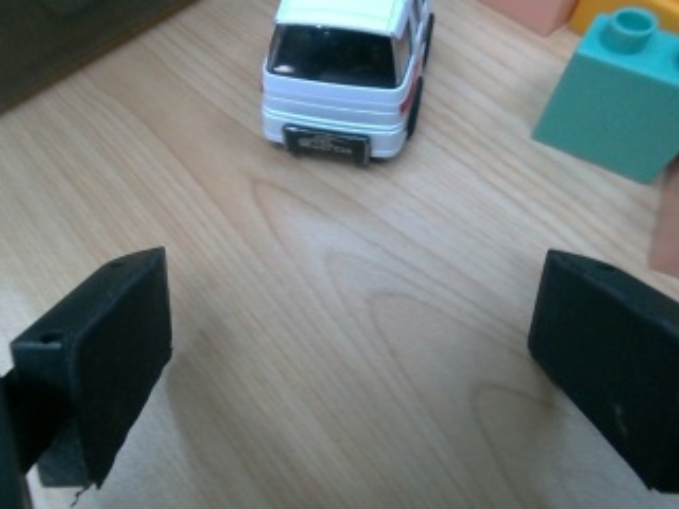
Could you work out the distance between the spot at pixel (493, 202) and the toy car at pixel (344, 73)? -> Around 2.0 inches
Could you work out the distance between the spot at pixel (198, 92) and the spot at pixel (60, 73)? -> Around 2.0 inches
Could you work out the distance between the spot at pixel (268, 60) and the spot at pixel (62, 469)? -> Around 3.7 inches
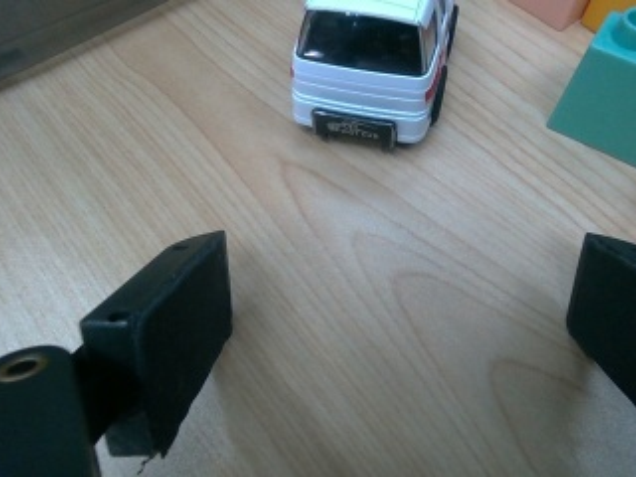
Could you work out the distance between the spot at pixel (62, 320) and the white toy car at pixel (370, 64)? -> Around 3.8 inches
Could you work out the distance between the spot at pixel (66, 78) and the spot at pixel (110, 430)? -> Around 5.0 inches
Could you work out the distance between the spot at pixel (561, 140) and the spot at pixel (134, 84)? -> Around 5.3 inches
